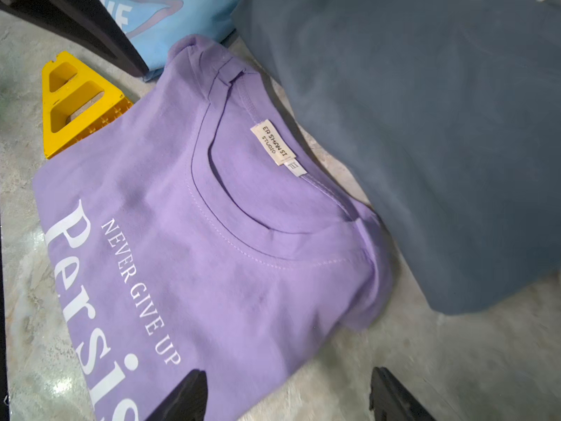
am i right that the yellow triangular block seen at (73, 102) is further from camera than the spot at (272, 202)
yes
